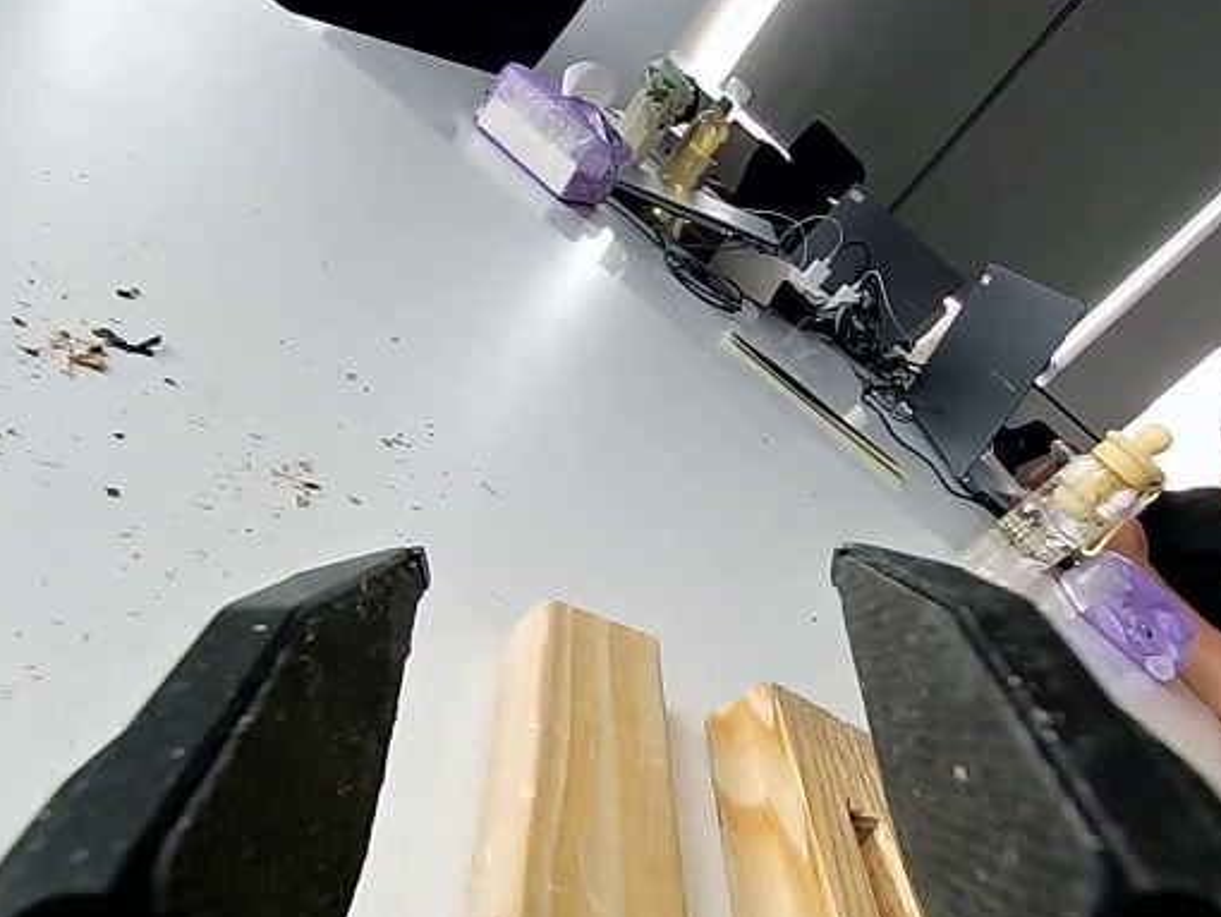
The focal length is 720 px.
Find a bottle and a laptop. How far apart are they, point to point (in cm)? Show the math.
Bottle: pixel (1068, 518), depth ~ 78.6 cm
Laptop: pixel (1004, 338), depth ~ 93.9 cm
Difference across the image ~ 23.2 cm
Depth difference = 93.9 - 78.6 = 15.3 cm
Total distance = sqrt(difference across the image**2 + depth difference**2) = sqrt(23.2**2 + 15.3**2) = 27.8 cm
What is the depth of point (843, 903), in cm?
15.2
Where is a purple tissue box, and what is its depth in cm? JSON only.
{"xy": [1109, 590], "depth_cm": 75.7}
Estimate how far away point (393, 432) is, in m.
0.216
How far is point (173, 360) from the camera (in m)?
0.181
